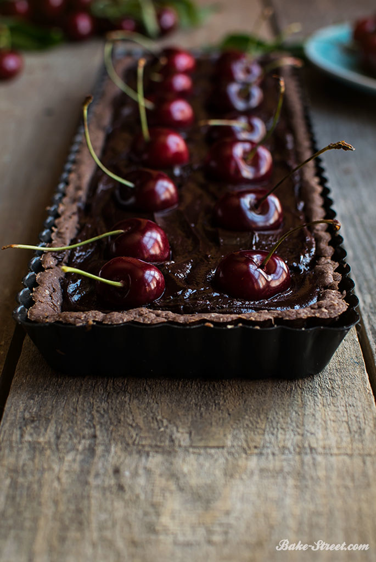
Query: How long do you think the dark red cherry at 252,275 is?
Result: 0.026 m
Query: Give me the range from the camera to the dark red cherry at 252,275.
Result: 0.307 m
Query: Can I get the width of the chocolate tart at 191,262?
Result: 0.109 m
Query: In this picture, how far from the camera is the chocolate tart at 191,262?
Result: 0.329 m
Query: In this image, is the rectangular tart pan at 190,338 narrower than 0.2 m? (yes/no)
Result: Yes
